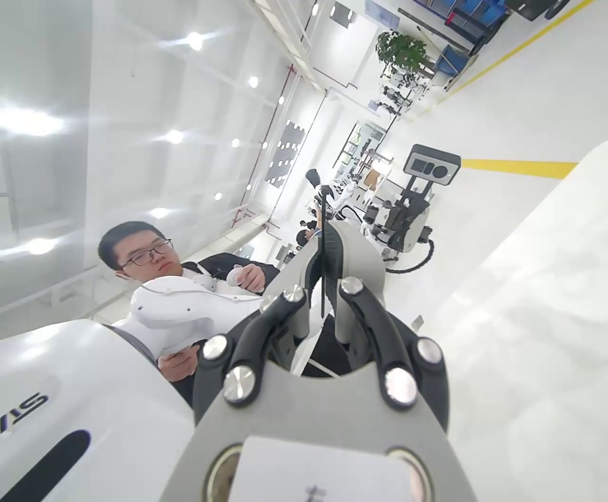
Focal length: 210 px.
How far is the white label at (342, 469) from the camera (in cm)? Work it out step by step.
True span ≈ 3.9 cm
Endpoints: (236, 469), (414, 469)
Apparent span = 414 - 236 = 178 px
Depth = focal length × true span / apparent span = 210 × 3.9 / 178 = 4.6 cm
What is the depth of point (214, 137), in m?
5.448
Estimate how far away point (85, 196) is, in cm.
377.0
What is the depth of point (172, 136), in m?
4.562
